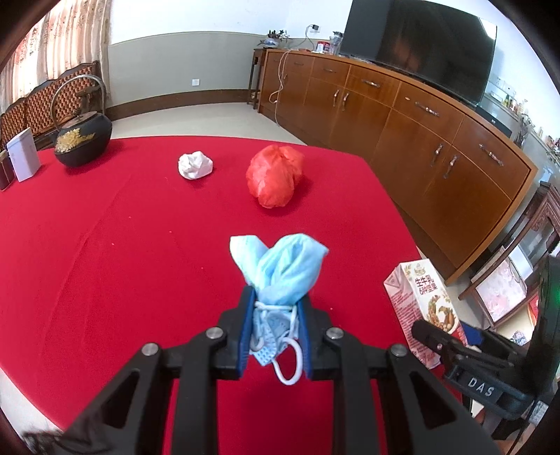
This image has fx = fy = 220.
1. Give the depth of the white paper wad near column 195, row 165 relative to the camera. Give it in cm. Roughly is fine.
It's roughly 27 centimeters from the lens.
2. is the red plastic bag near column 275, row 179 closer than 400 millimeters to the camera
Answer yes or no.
yes
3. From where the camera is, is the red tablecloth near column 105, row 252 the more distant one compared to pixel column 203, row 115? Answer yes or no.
no
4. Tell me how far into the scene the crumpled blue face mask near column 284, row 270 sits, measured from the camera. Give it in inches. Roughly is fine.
That's 4 inches.
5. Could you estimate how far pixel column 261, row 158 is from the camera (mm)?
Depth: 230 millimeters.
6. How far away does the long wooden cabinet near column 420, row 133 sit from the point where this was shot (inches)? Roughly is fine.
Its depth is about 30 inches.
